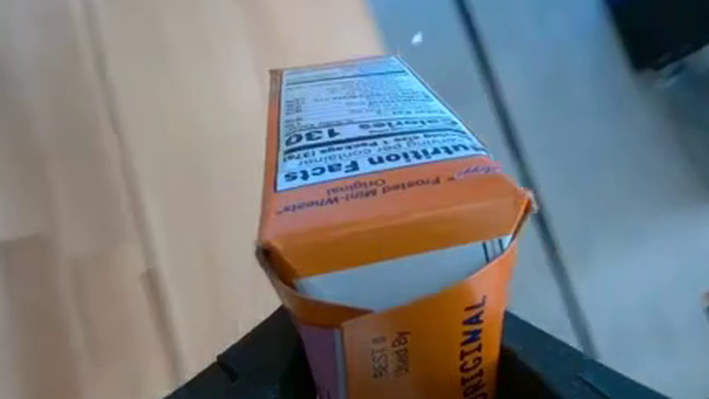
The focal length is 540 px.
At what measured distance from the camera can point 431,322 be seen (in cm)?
6.8

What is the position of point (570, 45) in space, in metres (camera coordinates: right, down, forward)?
(0.942, -0.672, 2.386)

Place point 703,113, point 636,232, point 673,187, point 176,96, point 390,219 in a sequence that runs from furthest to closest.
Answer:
1. point 703,113
2. point 673,187
3. point 636,232
4. point 176,96
5. point 390,219

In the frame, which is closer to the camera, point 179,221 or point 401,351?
point 401,351

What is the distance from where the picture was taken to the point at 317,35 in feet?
1.24

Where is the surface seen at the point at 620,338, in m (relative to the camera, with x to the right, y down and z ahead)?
(0.976, 0.512, 1.968)

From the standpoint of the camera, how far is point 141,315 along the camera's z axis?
0.40 m

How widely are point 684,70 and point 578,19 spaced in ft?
2.49

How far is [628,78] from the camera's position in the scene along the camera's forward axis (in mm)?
2544

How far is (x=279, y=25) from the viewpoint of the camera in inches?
14.37

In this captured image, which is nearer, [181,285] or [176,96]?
[181,285]

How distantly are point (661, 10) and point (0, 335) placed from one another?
2.82m

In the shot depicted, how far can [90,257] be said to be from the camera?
397 millimetres

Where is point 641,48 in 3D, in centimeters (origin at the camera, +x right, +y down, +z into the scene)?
(134.9, -70.7, 256.8)

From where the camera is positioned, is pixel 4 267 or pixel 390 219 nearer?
pixel 390 219

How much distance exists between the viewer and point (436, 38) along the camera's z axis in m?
1.97

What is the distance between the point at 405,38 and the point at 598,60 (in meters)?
1.10

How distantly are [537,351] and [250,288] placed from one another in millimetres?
396

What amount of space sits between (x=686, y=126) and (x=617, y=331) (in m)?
1.28

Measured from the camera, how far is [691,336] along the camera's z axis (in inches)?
85.80

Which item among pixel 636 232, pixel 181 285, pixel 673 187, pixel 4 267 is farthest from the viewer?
pixel 673 187

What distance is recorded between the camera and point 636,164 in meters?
2.37

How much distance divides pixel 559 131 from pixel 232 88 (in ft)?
6.71
